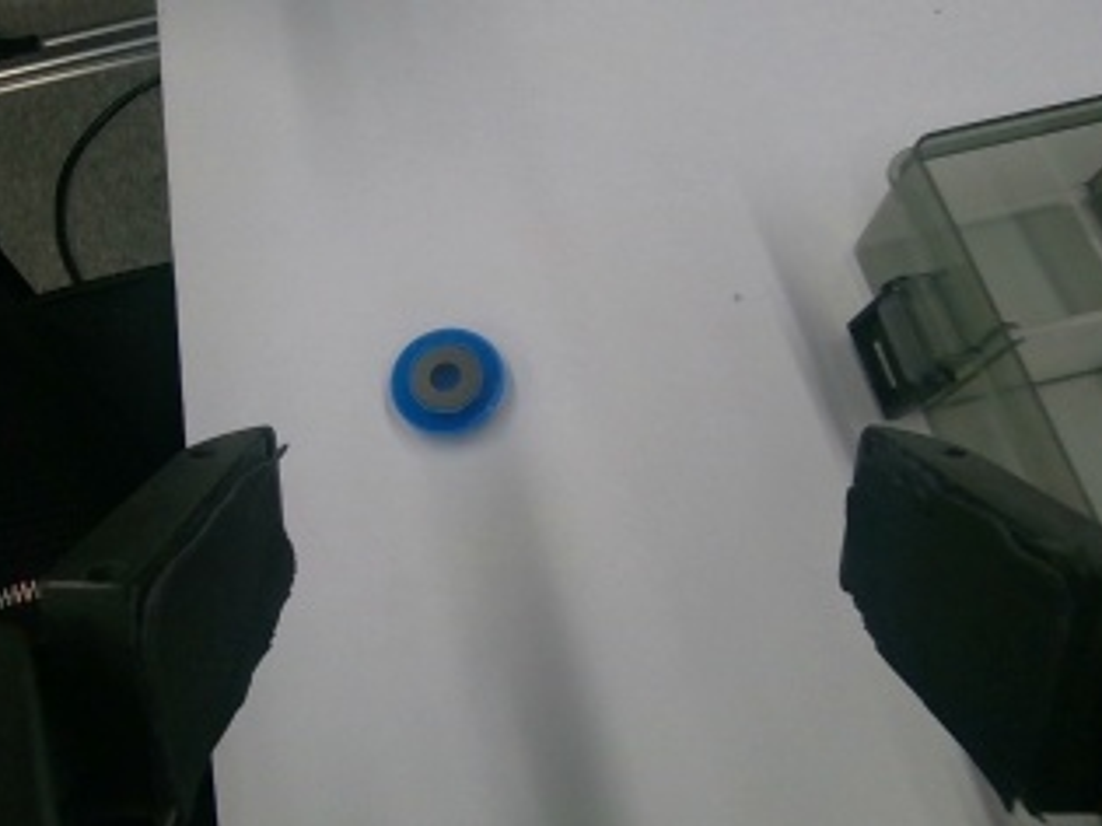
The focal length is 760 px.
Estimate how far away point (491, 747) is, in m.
0.17
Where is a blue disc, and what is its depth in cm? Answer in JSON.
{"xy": [449, 383], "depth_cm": 19.5}
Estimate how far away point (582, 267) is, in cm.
20.8
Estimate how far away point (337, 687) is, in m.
0.18
